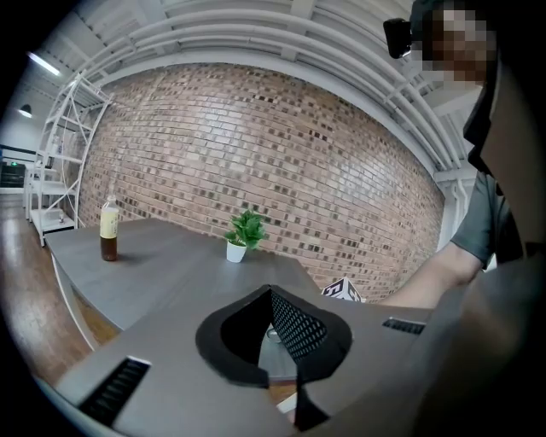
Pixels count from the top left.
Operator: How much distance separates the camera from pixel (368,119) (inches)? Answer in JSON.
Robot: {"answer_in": 38.0}
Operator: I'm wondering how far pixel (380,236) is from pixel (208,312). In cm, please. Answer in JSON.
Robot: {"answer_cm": 151.0}
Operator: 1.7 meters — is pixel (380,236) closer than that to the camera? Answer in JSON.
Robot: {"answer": true}
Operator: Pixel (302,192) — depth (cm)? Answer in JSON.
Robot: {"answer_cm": 93.9}
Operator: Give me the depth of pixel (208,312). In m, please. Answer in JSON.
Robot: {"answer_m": 0.275}
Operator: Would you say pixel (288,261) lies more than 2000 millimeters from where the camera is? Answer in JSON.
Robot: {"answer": false}
